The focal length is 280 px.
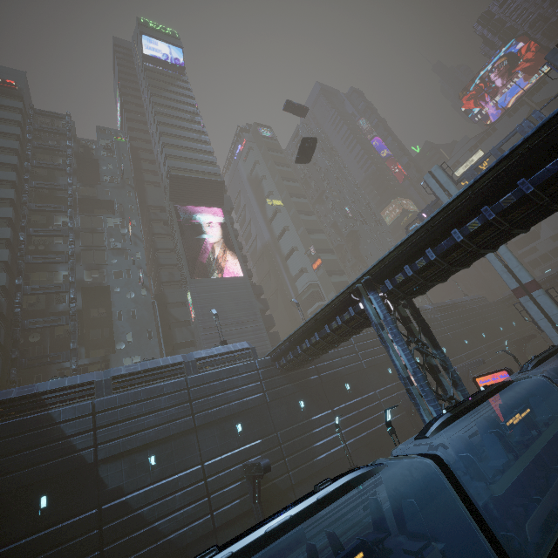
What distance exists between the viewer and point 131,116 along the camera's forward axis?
5691 cm

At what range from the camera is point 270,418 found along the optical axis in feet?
75.2

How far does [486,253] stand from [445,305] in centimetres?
3628

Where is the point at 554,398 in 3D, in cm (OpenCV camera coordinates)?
(1100, 478, 1112)

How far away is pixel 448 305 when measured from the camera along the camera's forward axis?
4481 cm

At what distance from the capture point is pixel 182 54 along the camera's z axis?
209 ft

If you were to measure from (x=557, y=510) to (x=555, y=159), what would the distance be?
446 inches

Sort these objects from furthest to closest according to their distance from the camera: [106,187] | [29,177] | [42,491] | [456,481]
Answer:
1. [106,187]
2. [29,177]
3. [42,491]
4. [456,481]

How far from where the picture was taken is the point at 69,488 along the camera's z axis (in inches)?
628

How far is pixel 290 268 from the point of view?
66.7m

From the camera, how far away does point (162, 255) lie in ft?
142

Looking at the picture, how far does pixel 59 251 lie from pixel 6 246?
16.4ft

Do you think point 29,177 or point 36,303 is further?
point 29,177

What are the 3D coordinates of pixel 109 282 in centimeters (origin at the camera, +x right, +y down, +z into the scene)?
(-2162, 50, 3556)

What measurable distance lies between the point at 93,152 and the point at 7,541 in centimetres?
4960

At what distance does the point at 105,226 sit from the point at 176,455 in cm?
3342

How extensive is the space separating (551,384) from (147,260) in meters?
52.1

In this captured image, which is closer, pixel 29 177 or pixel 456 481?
pixel 456 481

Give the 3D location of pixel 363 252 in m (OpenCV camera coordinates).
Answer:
(22.24, -7.03, 73.75)

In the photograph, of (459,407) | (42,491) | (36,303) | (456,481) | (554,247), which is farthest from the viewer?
(554,247)

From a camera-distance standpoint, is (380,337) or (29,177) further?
(29,177)

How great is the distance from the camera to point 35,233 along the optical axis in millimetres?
33000

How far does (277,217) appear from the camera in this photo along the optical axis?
70.1 m
